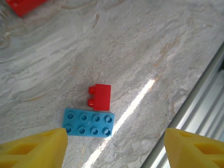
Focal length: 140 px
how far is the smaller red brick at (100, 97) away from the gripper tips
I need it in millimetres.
77 millimetres
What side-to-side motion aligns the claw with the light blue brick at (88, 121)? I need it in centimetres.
3.4 centimetres to the left
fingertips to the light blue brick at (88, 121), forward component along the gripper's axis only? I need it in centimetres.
6.5 centimetres
